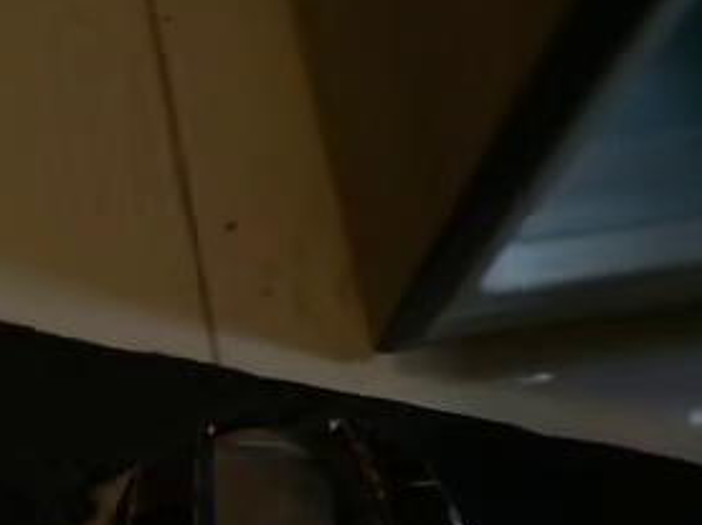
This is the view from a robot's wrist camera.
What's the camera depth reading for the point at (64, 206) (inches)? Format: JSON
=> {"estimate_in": 22.1}
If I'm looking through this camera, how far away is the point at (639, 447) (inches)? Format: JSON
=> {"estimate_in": 21.7}
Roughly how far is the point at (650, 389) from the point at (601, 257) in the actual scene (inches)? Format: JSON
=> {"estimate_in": 4.7}
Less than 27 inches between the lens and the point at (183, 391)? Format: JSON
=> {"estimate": true}
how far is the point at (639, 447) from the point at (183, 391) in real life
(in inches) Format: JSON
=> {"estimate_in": 9.4}
